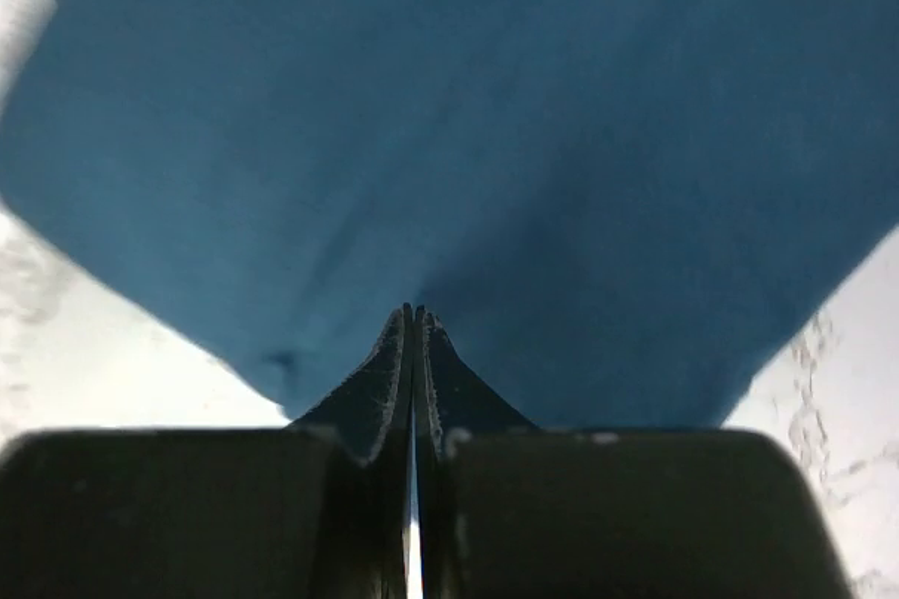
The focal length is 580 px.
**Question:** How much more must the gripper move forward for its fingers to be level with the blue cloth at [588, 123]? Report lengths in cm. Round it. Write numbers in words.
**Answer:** five centimetres

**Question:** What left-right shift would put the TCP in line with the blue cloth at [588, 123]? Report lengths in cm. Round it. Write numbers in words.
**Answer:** right: five centimetres

